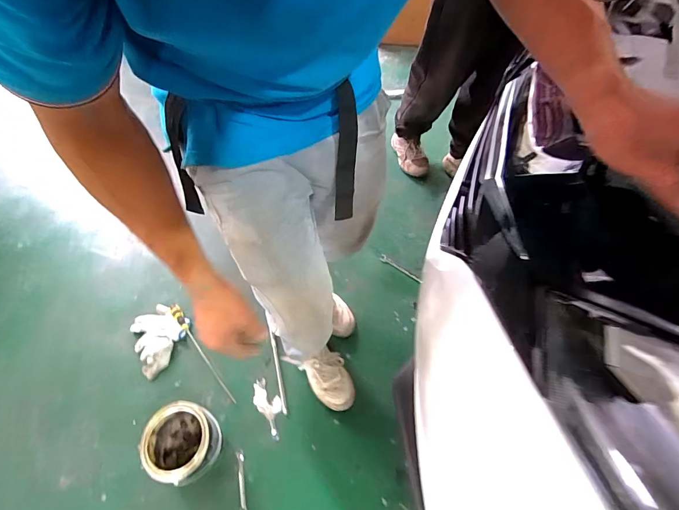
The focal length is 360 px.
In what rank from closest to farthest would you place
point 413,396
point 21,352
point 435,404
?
point 435,404 < point 413,396 < point 21,352

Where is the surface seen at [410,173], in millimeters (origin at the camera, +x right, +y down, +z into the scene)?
(282, -333, 1476)

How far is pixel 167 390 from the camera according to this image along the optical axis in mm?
1045

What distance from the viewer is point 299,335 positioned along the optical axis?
2.218 ft

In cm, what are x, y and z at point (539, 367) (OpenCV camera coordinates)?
(20.7, 11.6, 40.3)

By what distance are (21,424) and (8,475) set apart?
13.2cm

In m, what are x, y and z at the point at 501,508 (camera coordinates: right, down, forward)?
(0.196, 0.310, 0.480)

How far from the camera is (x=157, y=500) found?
0.902m

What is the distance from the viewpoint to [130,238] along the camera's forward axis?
133.0 centimetres

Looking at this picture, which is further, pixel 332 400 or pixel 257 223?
pixel 332 400

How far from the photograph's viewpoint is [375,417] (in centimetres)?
104.6

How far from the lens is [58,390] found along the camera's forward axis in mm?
1031

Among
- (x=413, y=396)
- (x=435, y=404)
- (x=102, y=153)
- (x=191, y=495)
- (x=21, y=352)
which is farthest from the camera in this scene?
(x=21, y=352)

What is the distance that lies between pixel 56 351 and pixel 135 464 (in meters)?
0.454

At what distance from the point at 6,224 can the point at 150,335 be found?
2.854ft

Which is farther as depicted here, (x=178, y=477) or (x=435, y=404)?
(x=178, y=477)

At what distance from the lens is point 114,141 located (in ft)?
1.052

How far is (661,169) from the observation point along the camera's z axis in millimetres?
298

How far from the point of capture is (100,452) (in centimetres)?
95.8

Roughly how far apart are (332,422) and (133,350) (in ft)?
2.157

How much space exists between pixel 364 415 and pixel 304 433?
17.4 cm

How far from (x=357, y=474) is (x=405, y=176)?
1.021 metres

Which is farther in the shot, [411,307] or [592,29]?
[411,307]
